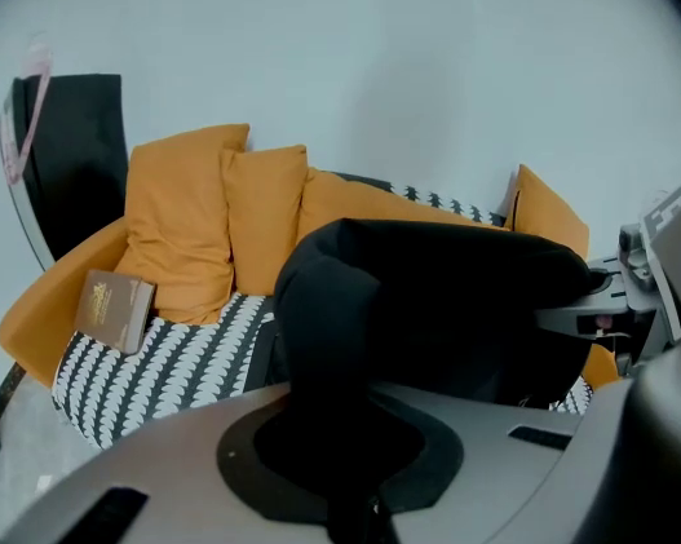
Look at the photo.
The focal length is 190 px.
the depth at the point at [296, 110]? Tell me briefly. Its depth is about 403 mm.
the camera and the point at [160, 237] less than 100 mm apart? no
Less than 1000 mm from the camera: is that where the point at [284, 116] is? yes
Please report the distance between the lens and the point at [486, 158]. Tell me briefly. 424 mm from the camera.
What's the distance from my viewpoint to the point at [182, 222]? Tell me briefly. The depth is 358 mm.
I'm checking: the point at [354, 188] further than 870 mm from the camera? no
I'm wondering how far the point at [354, 188] is from the point at [296, 110]. Tell me briefly. About 271 mm apart.
